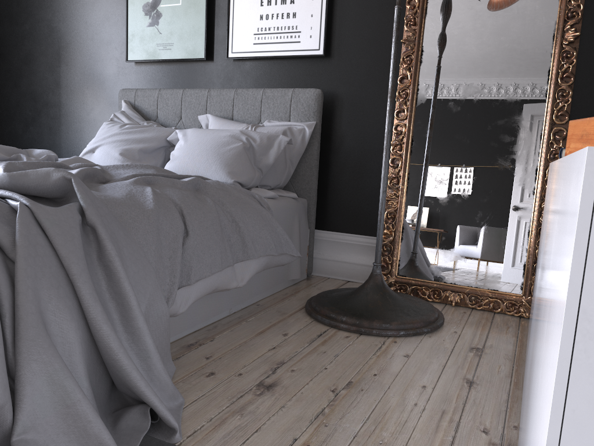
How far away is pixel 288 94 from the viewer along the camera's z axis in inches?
138

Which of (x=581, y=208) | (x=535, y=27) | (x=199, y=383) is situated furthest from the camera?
(x=535, y=27)

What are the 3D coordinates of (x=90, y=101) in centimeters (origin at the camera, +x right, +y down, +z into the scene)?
(-181, -115, 449)

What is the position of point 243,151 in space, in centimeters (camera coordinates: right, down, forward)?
(-33, -50, 315)

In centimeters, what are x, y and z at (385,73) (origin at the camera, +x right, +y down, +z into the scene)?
(58, -104, 336)

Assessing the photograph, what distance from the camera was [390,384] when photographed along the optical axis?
2.00 m

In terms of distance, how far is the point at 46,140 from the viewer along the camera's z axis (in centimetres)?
478

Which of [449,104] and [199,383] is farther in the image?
[449,104]

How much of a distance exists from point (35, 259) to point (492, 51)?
8.83ft

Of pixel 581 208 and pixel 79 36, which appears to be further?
pixel 79 36

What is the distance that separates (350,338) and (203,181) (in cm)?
108

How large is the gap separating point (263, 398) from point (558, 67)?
7.91 feet

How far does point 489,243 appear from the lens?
304 cm

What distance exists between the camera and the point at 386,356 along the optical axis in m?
2.28

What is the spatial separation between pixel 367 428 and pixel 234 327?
1032 millimetres

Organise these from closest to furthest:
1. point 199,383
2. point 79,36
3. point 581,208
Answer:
point 581,208
point 199,383
point 79,36

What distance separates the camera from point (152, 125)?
383cm

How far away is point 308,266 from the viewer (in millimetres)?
3610

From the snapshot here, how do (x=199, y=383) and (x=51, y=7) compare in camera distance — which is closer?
(x=199, y=383)

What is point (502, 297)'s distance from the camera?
299cm

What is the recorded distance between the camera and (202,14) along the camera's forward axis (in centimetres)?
385

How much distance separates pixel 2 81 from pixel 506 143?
4586 millimetres

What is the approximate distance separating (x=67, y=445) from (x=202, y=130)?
235cm
